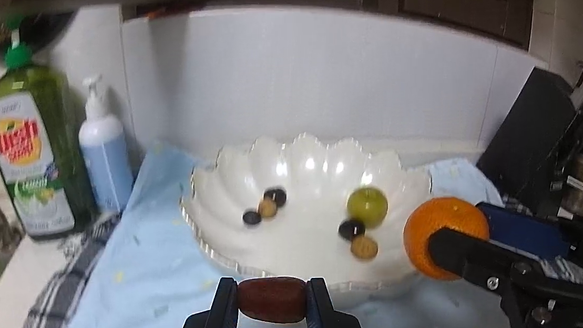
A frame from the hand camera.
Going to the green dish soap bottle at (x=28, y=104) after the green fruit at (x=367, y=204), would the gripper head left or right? left
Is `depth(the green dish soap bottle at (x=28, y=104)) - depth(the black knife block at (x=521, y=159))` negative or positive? negative
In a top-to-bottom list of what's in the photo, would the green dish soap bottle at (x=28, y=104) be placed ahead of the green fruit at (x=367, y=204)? yes
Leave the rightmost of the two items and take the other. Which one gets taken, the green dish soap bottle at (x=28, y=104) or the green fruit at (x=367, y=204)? the green dish soap bottle
